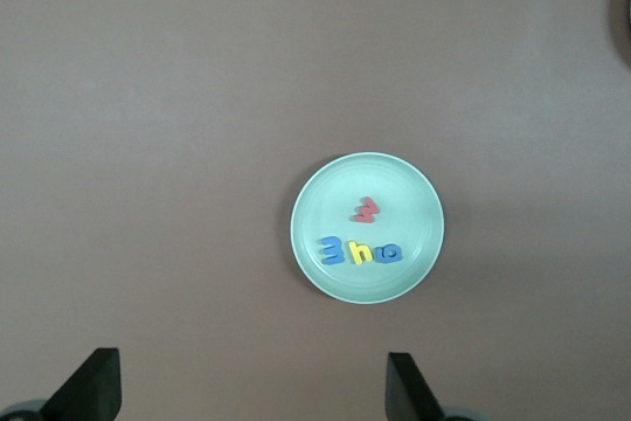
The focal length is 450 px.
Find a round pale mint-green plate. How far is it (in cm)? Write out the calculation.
Position in the image: (408, 222)
Edges: (291, 228), (443, 228)
Span in the image = 443 - 291 = 152 px
Physical span ≈ 19.7 cm
Distance from the camera = focal length · physical span / span in the image = 450 · 19.7 / 152 = 58.3 cm
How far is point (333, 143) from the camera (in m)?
0.598
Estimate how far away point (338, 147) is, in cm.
59.9
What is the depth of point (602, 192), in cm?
61.5
